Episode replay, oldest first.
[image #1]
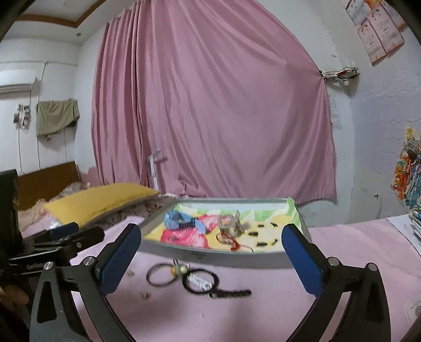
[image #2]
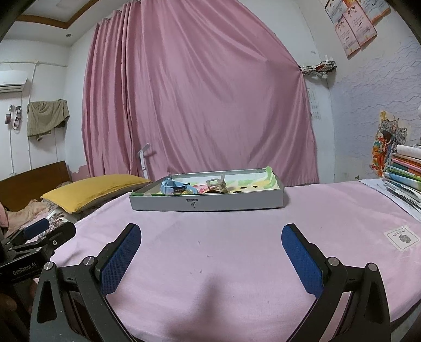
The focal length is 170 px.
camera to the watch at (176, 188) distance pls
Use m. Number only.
0.44

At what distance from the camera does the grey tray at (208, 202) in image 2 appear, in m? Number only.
0.32

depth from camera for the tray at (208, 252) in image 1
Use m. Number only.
0.24

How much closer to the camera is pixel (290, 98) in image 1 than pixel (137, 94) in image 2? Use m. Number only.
0.40

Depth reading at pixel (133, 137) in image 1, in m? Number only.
1.51

